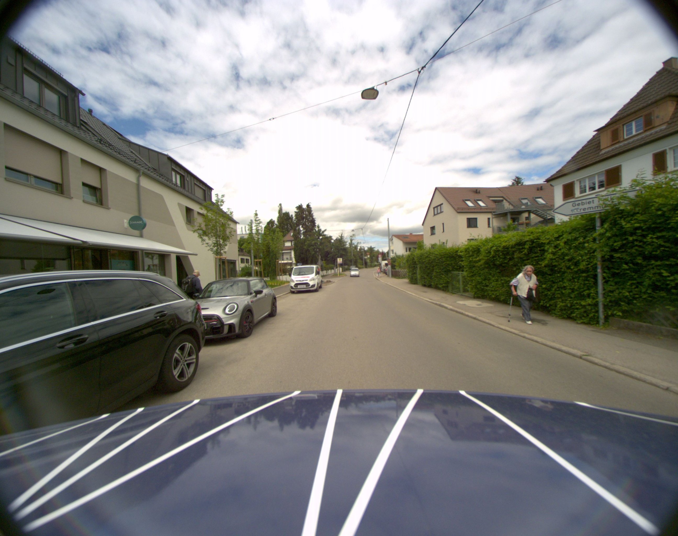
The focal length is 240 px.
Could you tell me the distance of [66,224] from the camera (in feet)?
28.8

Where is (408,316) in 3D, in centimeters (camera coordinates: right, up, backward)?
(237, -158, -820)

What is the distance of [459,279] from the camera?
43.5 feet

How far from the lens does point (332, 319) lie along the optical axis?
787cm

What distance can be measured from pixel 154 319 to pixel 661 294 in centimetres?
847

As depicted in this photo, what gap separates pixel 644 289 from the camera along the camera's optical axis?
4.62 metres

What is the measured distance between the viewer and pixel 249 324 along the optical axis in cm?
583

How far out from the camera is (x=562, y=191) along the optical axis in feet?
60.6

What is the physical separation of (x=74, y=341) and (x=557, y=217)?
8757 millimetres

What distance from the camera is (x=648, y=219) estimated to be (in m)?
4.54

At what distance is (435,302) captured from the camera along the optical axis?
11.4 m

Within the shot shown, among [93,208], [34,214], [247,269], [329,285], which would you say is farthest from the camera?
[247,269]

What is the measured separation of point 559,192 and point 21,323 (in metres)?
26.8

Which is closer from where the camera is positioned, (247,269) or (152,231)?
(152,231)

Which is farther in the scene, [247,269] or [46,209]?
[247,269]

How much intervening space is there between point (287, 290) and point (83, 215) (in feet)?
39.8

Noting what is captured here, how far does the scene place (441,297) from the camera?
12.9m

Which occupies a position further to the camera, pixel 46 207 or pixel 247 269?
pixel 247 269

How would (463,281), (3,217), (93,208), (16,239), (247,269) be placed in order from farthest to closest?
(247,269) > (463,281) > (93,208) > (3,217) > (16,239)

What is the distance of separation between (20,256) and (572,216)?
72.3 feet

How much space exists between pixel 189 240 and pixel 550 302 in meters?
19.8

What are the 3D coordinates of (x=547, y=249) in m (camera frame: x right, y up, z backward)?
(5.63, 0.58, -6.46)

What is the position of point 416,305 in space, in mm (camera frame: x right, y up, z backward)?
(3446, -1580, -10829)
